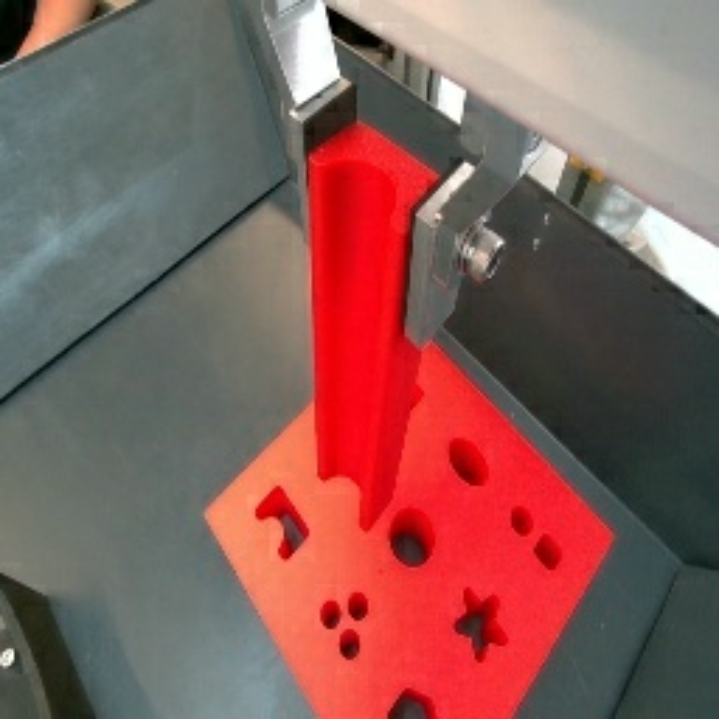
Q1. Camera distance of the point at (x=678, y=327)? (Unit: mm) Just the number.
A1. 298

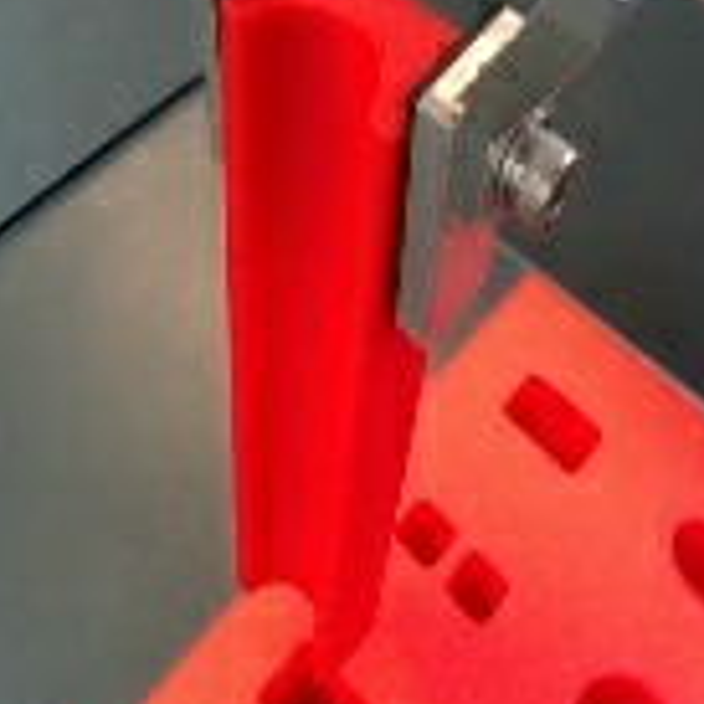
Q2. Camera distance of the point at (x=136, y=449)? (Unit: mm) Just the number.
A2. 374

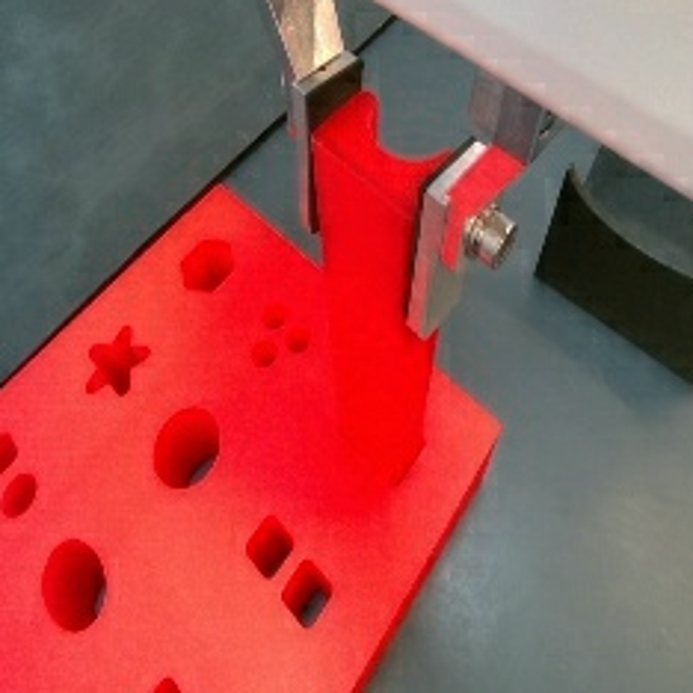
Q3. Camera distance of the point at (x=114, y=626)? (Unit: mm) Just the number.
A3. 206

